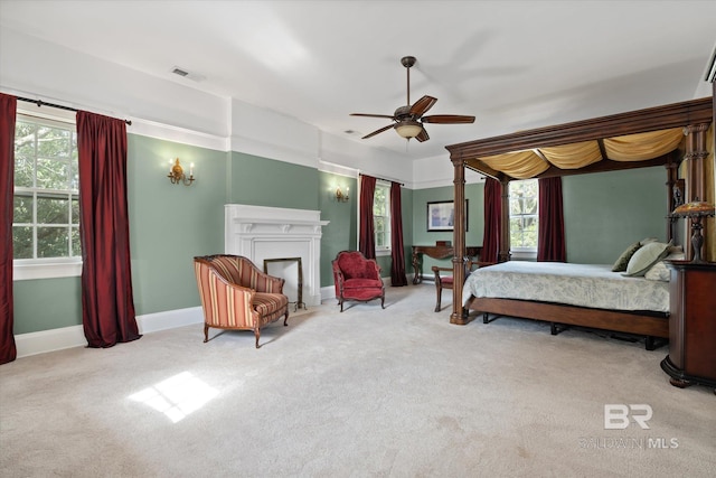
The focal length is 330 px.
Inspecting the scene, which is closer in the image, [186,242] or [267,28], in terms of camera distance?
[267,28]

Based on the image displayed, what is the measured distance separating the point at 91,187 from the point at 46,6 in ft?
5.19

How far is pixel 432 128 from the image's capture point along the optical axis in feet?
19.5

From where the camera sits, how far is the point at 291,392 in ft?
7.99

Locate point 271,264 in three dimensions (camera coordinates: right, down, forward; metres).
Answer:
(-1.37, 0.41, 5.27)

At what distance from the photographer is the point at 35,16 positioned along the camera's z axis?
2930 mm

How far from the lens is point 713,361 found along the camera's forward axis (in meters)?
2.38

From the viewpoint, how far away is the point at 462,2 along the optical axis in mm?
2713

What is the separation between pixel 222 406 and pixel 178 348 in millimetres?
1503

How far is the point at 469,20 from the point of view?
294cm

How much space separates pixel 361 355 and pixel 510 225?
515 cm

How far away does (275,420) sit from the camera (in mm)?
2055

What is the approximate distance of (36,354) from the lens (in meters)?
3.22

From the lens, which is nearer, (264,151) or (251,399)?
(251,399)

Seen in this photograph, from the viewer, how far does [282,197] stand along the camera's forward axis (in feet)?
17.3

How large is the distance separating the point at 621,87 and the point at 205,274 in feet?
18.2

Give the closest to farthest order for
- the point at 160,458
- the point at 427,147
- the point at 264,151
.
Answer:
the point at 160,458 → the point at 264,151 → the point at 427,147

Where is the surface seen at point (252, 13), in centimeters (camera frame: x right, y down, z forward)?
(-91, -194, 287)

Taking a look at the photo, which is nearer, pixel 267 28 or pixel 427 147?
pixel 267 28

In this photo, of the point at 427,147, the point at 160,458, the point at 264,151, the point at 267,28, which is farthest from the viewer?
the point at 427,147

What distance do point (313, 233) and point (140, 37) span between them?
3.35 m

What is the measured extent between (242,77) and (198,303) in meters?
2.94

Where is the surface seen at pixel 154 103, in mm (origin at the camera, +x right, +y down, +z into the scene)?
(-2473, -1649, 4051)
